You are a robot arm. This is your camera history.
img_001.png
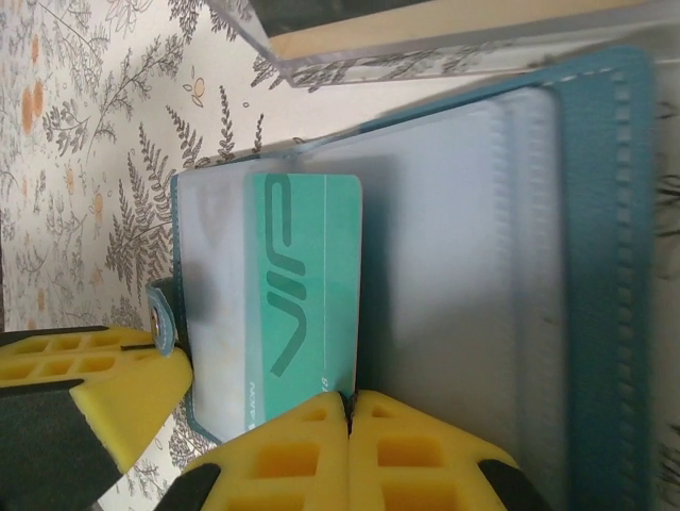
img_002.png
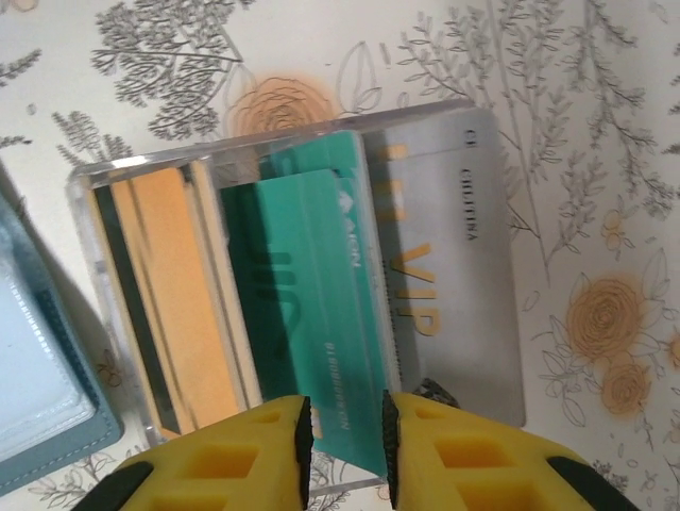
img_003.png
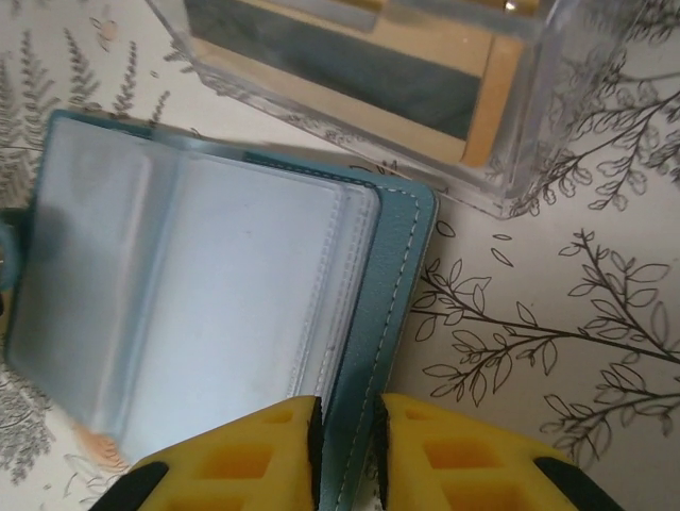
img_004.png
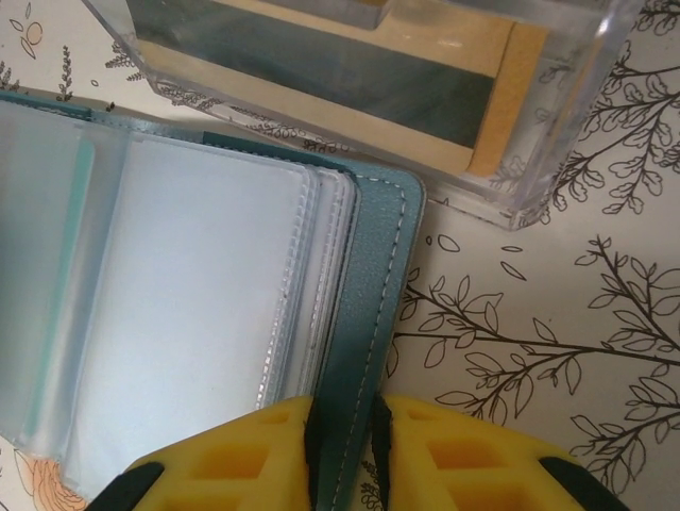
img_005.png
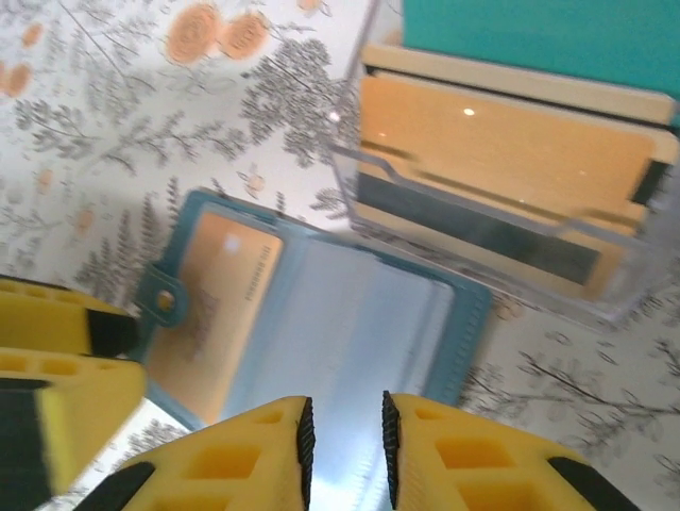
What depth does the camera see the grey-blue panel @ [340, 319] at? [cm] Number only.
16.1
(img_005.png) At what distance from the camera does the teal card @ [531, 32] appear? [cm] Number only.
11.6
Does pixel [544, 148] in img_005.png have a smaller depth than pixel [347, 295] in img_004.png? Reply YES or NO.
NO
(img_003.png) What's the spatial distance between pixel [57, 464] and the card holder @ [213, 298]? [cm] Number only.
10.9
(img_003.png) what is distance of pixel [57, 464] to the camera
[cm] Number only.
15.6
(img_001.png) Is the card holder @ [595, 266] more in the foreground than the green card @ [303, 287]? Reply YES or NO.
YES
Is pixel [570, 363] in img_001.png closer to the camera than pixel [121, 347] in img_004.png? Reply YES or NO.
YES
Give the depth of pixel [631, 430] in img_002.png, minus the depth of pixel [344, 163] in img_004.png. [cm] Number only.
12.5
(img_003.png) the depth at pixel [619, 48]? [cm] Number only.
8.3
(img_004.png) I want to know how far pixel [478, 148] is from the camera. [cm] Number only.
7.3
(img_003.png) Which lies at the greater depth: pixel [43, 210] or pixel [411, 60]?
pixel [43, 210]
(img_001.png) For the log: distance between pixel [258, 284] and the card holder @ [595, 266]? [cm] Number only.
8.3
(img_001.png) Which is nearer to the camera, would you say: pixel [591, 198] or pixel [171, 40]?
pixel [591, 198]
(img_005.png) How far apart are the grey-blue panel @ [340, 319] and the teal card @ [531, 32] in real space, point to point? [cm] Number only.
11.2
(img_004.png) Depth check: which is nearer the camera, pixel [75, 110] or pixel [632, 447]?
pixel [632, 447]
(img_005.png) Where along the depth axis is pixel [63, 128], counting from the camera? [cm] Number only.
28.1
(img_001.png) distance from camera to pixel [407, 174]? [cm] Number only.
9.0
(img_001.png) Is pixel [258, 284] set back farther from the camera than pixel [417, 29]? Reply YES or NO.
YES
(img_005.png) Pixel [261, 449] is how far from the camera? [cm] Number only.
6.8
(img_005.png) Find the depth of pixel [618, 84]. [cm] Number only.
11.1
